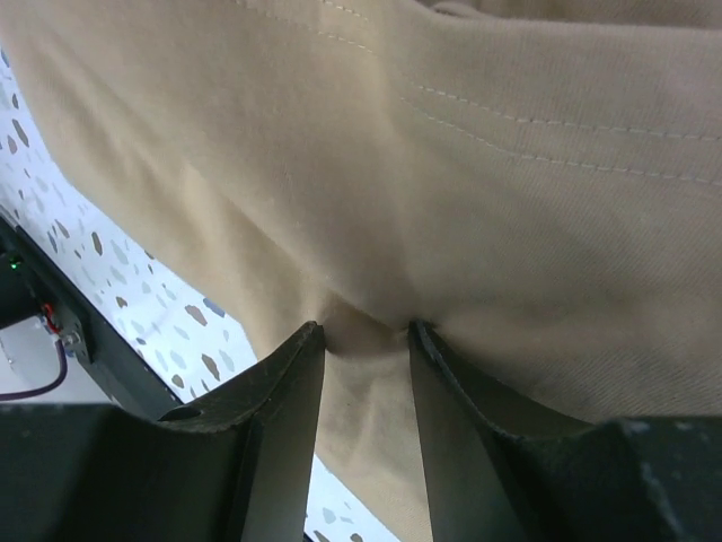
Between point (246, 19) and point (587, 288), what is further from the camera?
point (246, 19)

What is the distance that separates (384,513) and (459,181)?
14.8 centimetres

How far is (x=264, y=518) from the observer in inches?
2.84

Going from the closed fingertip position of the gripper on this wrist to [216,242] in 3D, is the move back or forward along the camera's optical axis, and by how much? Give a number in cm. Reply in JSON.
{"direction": "forward", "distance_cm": 3.3}

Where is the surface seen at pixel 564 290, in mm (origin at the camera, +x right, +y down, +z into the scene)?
(42, 3, 96)

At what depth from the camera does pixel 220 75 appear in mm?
140

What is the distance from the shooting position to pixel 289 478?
0.089m

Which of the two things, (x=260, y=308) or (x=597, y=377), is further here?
(x=260, y=308)

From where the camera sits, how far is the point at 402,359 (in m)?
0.145

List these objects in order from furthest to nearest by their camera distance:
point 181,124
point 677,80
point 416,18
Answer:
1. point 181,124
2. point 416,18
3. point 677,80

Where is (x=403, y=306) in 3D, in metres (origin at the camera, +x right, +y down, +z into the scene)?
(0.010, 0.009, 0.134)

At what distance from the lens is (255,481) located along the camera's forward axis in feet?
0.207

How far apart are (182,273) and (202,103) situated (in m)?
0.095

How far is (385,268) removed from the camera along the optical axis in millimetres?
131

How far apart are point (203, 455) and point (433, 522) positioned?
7.3 centimetres

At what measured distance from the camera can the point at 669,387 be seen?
0.290 ft

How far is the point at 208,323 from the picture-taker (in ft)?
0.835

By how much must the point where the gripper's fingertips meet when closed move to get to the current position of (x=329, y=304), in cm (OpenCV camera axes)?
(-1.2, -0.9, 0.1)

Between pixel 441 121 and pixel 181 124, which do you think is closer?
pixel 441 121

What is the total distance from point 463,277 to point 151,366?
31.6 centimetres

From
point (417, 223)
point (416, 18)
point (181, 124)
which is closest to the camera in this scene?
point (416, 18)

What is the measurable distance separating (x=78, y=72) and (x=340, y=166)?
185 millimetres

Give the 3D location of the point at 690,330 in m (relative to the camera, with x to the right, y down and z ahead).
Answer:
(0.060, 0.010, 0.082)

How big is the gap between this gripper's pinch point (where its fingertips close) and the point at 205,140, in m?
0.087

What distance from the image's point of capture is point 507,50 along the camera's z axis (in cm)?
8.3

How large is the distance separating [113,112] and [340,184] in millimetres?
160

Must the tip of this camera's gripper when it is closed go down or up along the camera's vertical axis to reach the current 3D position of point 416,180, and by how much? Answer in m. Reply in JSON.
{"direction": "up", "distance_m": 0.043}
